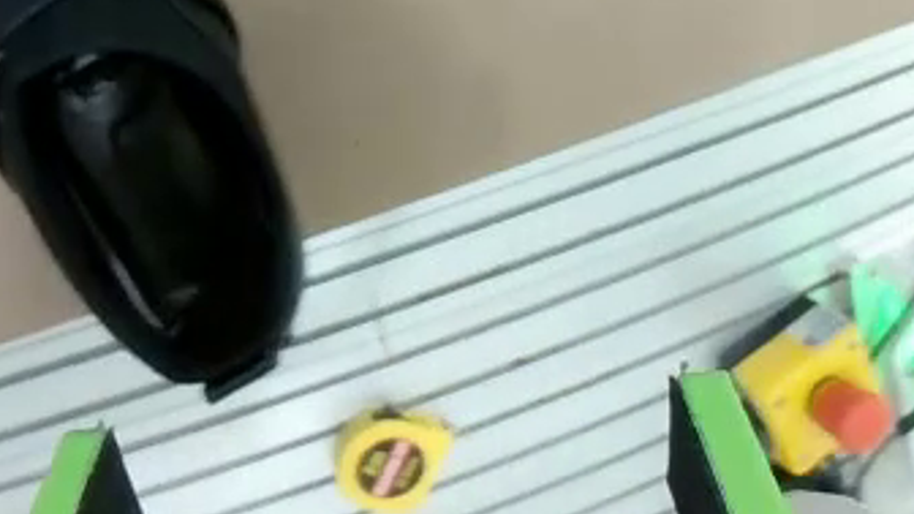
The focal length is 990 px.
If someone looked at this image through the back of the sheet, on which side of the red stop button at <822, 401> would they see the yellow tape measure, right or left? Right.
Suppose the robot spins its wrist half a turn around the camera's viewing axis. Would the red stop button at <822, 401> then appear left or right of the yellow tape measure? Left.
